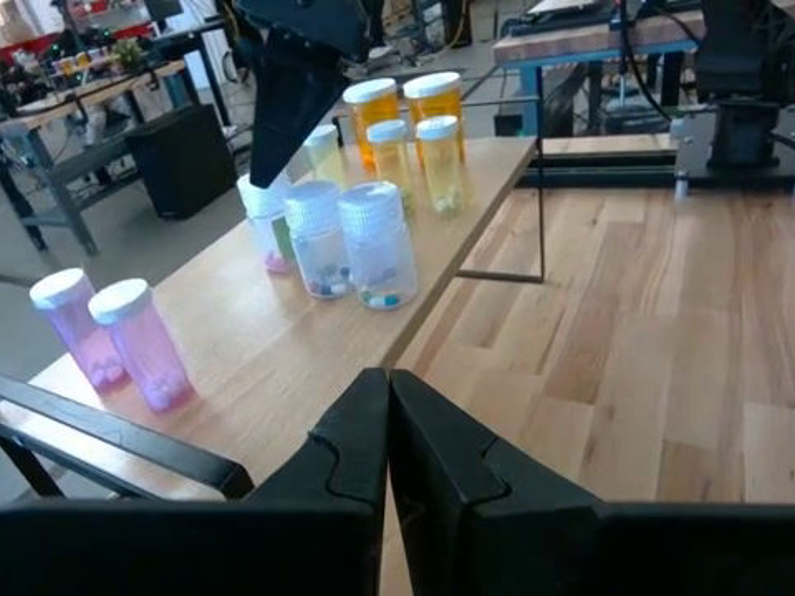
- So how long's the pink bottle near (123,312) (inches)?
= 2.5
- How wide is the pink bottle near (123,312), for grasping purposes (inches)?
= 0.9
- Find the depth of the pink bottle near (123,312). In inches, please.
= 9.0
